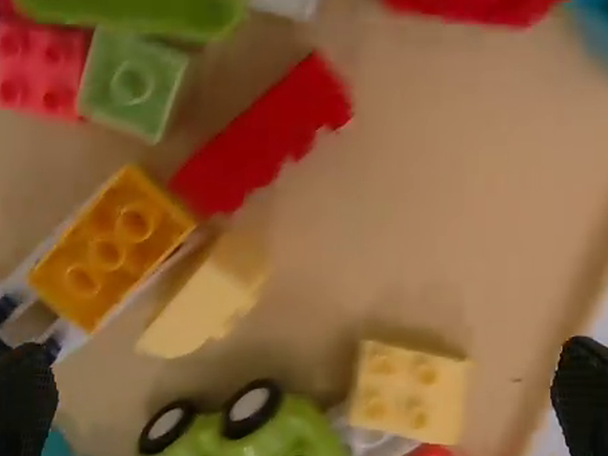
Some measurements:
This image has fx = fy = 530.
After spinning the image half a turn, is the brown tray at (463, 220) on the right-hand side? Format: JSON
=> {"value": "no"}
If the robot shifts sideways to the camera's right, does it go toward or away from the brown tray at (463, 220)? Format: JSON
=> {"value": "toward"}
